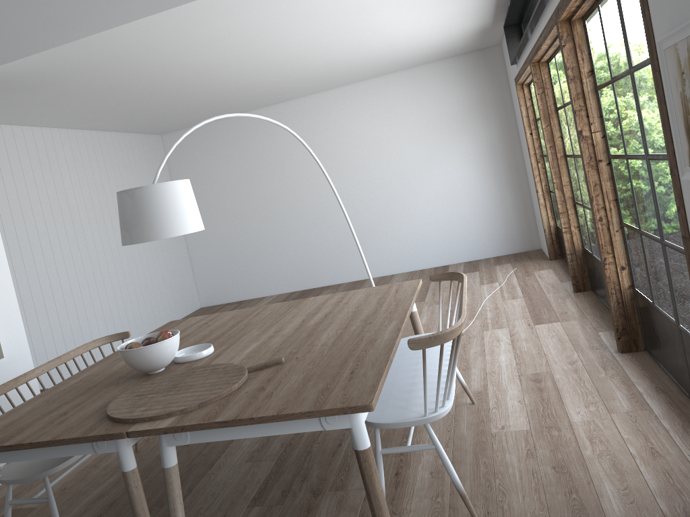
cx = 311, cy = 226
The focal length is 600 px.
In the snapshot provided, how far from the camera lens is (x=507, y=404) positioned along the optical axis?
137 inches

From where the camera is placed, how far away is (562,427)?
120 inches

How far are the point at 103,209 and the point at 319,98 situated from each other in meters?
3.42

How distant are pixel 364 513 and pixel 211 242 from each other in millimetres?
7096

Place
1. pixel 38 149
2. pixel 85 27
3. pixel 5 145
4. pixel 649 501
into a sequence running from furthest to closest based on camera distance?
pixel 38 149 → pixel 5 145 → pixel 649 501 → pixel 85 27

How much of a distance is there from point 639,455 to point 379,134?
21.0ft

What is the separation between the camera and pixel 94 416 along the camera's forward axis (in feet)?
8.09

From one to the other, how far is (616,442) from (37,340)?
5414 mm

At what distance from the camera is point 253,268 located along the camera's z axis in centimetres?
932

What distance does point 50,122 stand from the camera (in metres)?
6.67

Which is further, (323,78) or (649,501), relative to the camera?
(323,78)

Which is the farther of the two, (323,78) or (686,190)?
(323,78)

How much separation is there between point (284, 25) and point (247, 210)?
4.61 meters

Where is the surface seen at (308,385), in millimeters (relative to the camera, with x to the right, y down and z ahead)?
(-7, 603, 2259)

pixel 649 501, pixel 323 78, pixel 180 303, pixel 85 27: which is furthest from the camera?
pixel 180 303

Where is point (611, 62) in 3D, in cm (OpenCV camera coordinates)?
(164, -90, 326)

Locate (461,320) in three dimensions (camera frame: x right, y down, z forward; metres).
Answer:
(0.63, 0.39, 2.48)

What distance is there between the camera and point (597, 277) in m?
5.09

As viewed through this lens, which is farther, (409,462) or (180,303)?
(180,303)

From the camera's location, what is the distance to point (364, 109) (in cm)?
858

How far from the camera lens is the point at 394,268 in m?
8.74

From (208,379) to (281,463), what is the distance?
108 centimetres

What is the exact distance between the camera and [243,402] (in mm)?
2230
